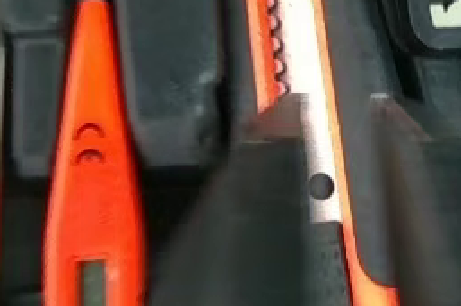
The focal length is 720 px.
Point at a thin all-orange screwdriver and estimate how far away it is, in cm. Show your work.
Location: (85, 224)
Edges: (47, 214), (144, 214)
Apparent span = 144 - 47 = 97 px
Real span ~ 1.6 cm
Depth = focal length * real span / apparent span = 720 * 1.6 / 97 = 11.9 cm
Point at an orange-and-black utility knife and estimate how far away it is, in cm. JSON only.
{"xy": [314, 99], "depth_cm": 11.9}
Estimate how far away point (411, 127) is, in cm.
10.1
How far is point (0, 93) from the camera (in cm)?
13.1
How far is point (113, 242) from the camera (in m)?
0.120
